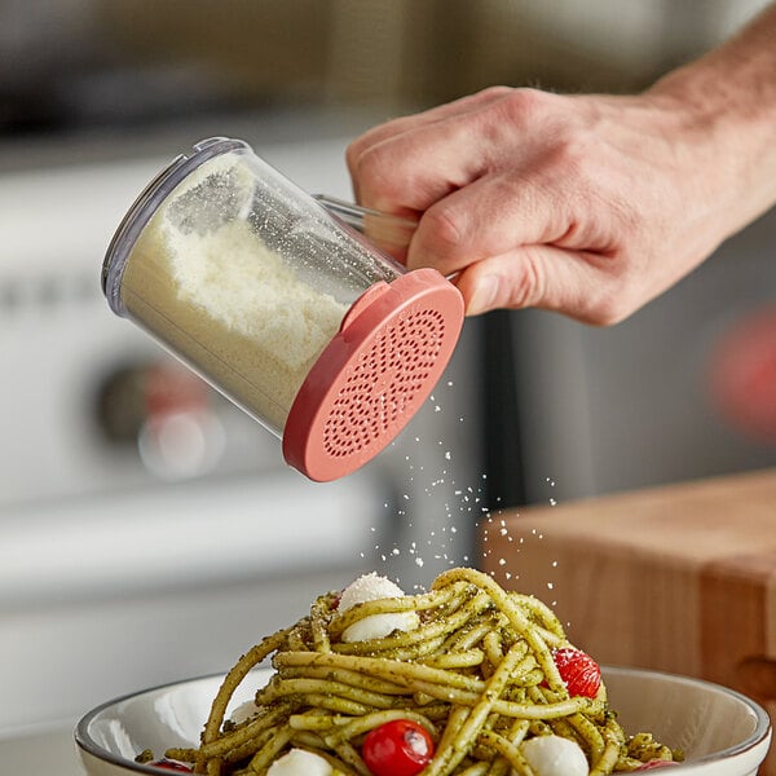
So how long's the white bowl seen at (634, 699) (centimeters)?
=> Around 21.8cm
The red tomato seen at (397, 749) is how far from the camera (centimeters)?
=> Around 68.9cm
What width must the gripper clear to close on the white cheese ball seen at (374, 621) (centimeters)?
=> Around 2.4cm
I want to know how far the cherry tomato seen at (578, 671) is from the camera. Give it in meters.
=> Around 0.753m
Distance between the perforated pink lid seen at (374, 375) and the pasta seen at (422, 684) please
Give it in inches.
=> Around 3.9in
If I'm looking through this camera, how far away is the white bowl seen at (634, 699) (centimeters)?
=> Around 78.2cm
